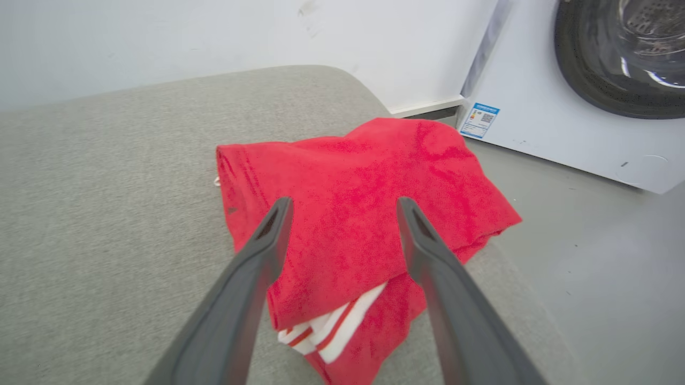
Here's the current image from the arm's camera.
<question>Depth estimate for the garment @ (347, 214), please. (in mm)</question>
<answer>187 mm</answer>
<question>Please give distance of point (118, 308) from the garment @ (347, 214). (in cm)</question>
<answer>15.4 cm</answer>
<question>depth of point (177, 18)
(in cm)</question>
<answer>43.3 cm</answer>
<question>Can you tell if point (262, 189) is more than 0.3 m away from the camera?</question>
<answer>no</answer>
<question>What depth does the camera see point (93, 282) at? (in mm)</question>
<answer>159 mm</answer>
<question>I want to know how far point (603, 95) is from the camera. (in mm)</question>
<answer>566 mm</answer>
